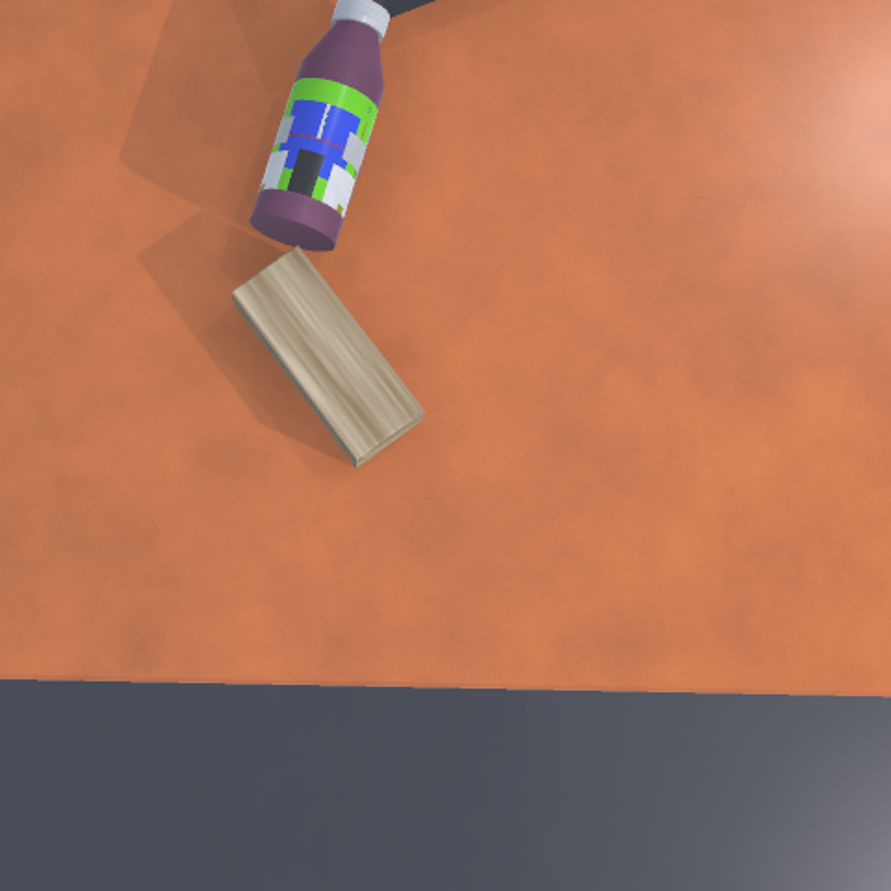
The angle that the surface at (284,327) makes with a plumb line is 90 degrees.
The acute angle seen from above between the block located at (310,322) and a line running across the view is 53 degrees.
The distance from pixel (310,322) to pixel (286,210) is 6 centimetres.
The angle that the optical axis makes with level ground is 80 degrees.
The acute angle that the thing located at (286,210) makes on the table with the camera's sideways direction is 74 degrees.
